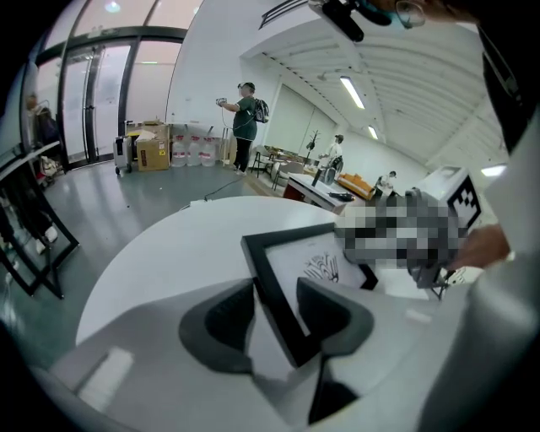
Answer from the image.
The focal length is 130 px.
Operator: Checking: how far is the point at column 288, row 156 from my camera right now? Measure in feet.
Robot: 13.2
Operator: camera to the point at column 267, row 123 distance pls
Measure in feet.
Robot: 9.7
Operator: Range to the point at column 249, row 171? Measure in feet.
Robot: 10.3
